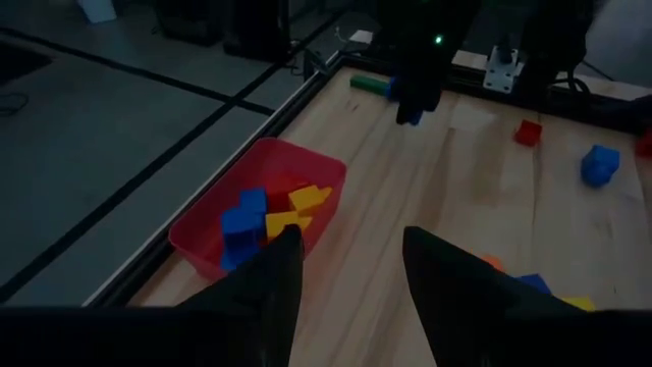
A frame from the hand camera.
Sideways, where's the small orange block seen at [307, 198] compared to the fingertips?
left 3.7 cm
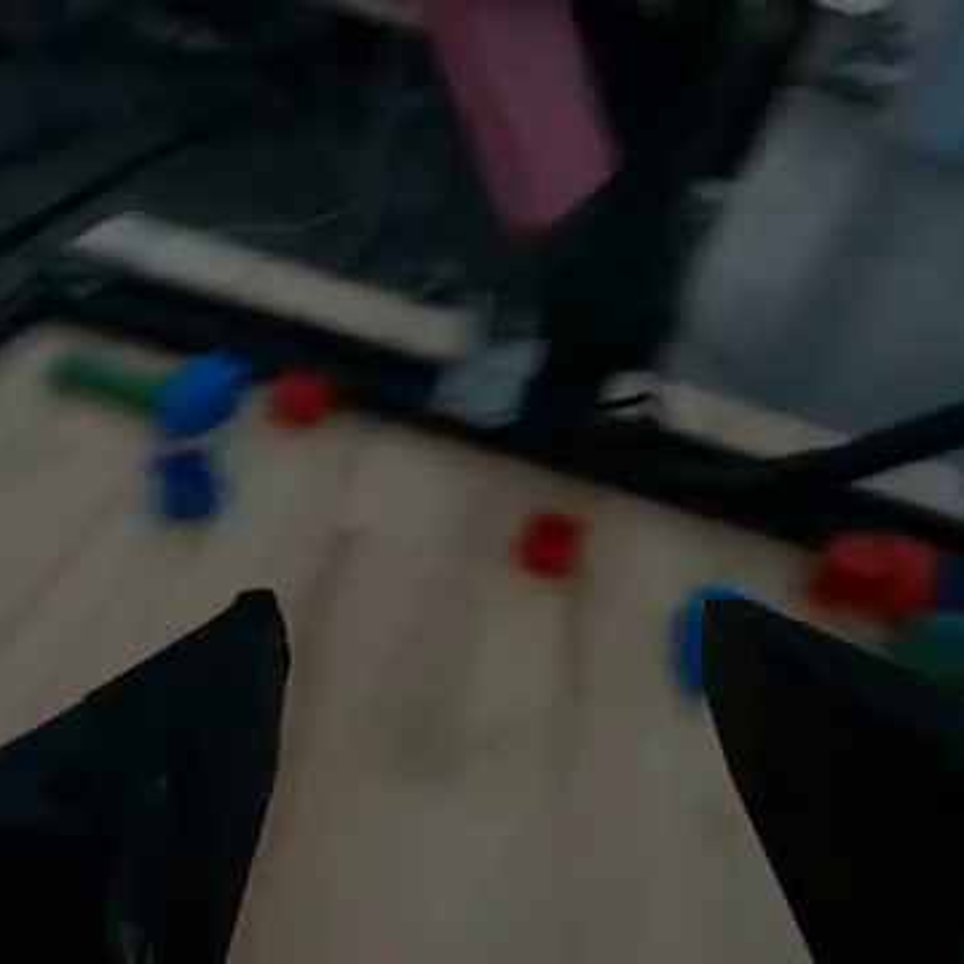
Sideways, where's the red block seen at [550, 536] compared to the fingertips?
right 5.9 cm
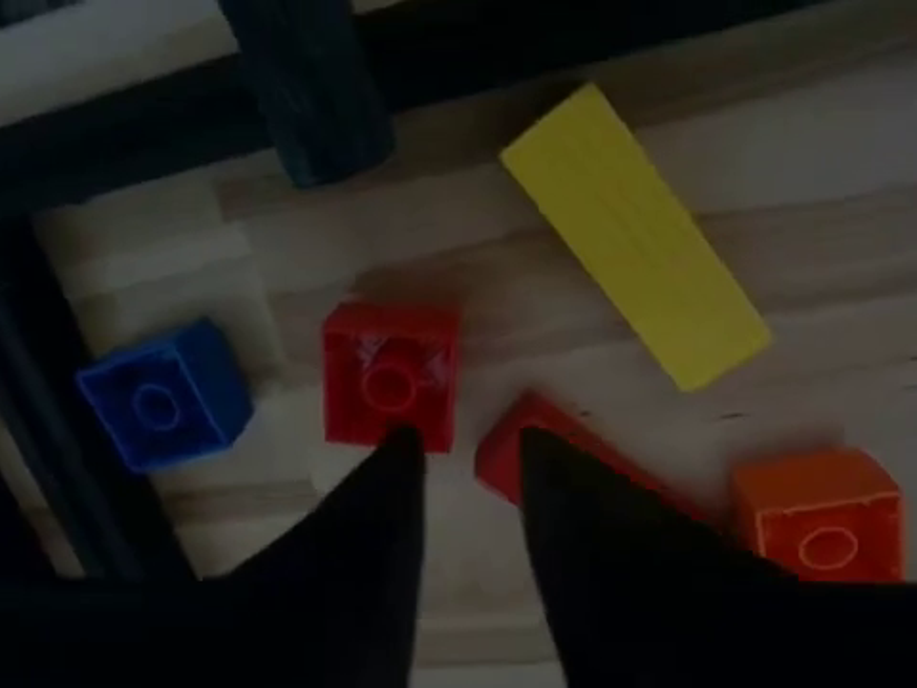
Sideways, where's the small blue block seen at [169, 394] compared to the fingertips?
left 7.5 cm
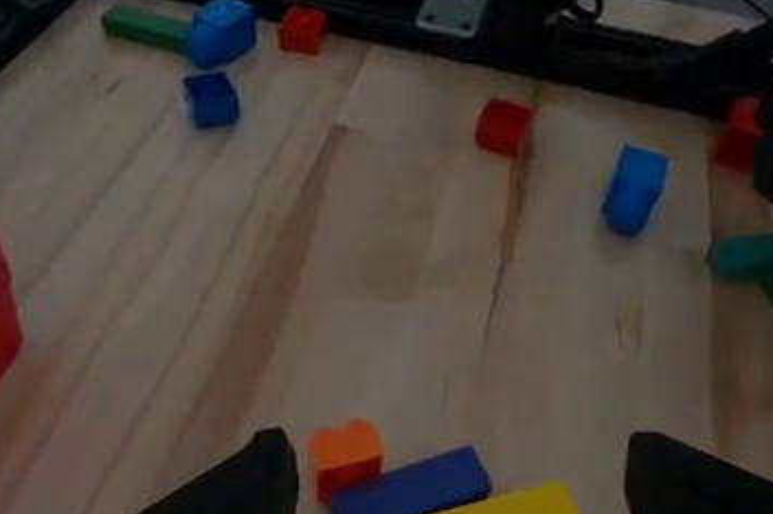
Sideways, where's the orange cube seen at [345, 449] compared to the fingertips?
left 3.9 cm
